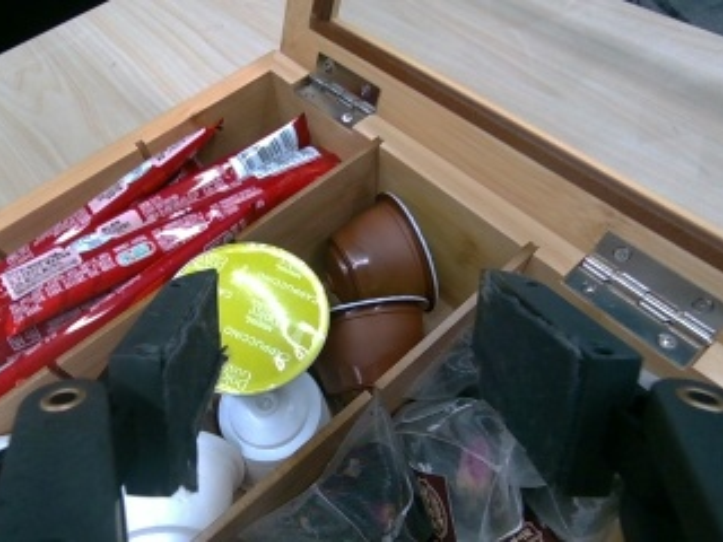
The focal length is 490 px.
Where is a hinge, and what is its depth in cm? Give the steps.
Location: (649, 299)
Opposite edges: (628, 327), (670, 271)
Apparent size = √((670 − 628)² + (327 − 271)²) = 70 px
Actual size ≈ 2.0 cm
Distance from the camera = focal length × actual size ÷ apparent size = 490 × 2.0 ÷ 70 = 14.0 cm
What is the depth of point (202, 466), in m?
0.150
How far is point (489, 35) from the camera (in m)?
0.339
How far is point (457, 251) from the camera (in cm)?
18.2
